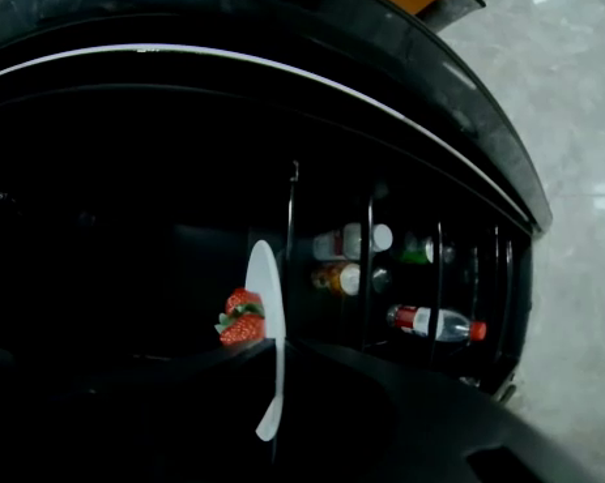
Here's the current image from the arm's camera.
**Question:** How much distance separates the camera from point (311, 239)?
**Answer:** It's roughly 41.3 cm from the lens.

**Question:** I'd like the distance from the camera to point (303, 308).
**Answer:** It's 39.9 cm away.

**Question:** Next, the distance between point (205, 92) and point (311, 239).
**Answer:** They're about 34.9 cm apart.

**Question:** Point (430, 249) and point (205, 92): which of them is farther from the lens?
**Answer:** I'd go with point (430, 249).

**Question:** At what distance from the camera does point (420, 308) appear?
**Answer:** About 40.6 cm.

**Question:** How far off is point (339, 255) from whoever took this picture?
**Answer:** It's about 33.6 cm away.

**Question:** Can you tell how far point (277, 234) is from the camera?
**Answer:** Close to 35.9 cm.

